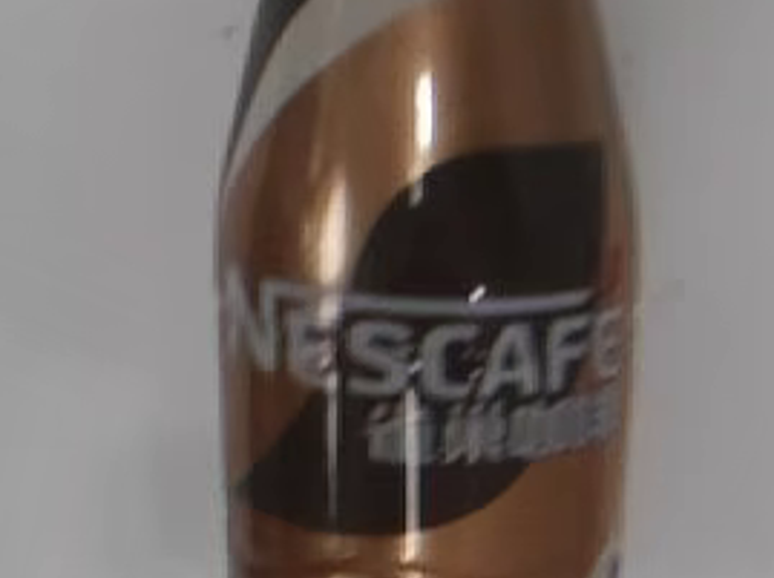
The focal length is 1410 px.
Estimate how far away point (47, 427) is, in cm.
23.5
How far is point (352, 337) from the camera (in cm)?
17.2
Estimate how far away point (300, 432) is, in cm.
17.9
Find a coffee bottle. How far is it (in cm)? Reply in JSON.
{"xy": [424, 326], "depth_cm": 17.0}
